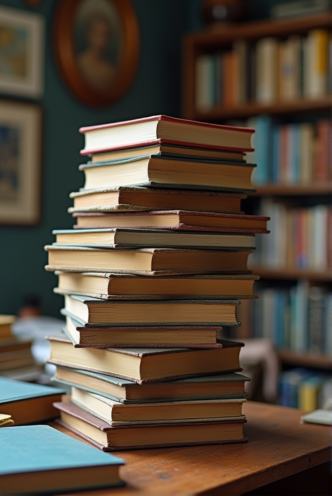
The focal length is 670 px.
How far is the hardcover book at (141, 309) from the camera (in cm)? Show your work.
Opposite edges: (65, 309), (235, 315)
Actual size ≈ 22.8 cm
Apparent size = √((235 - 65)² + (315 - 309)²) = 170 px
Distance = focal length × actual size / apparent size = 670 × 22.8 / 170 = 89.9 cm
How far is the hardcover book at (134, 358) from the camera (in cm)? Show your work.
Opposite edges: (49, 358), (239, 363)
Actual size ≈ 25.5 cm
Apparent size = √((239 - 49)² + (363 - 358)²) = 190 px
Distance = focal length × actual size / apparent size = 670 × 25.5 / 190 = 89.9 cm
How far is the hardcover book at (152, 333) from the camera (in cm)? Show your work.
Opposite edges: (66, 329), (220, 346)
Actual size ≈ 20.8 cm
Apparent size = √((220 - 66)² + (346 - 329)²) = 155 px
Distance = focal length × actual size / apparent size = 670 × 20.8 / 155 = 89.9 cm
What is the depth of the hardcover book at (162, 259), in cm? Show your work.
Opposite edges: (48, 258), (246, 262)
Actual size ≈ 27.6 cm
Apparent size = √((246 - 48)² + (262 - 258)²) = 198 px
Distance = focal length × actual size / apparent size = 670 × 27.6 / 198 = 93.4 cm
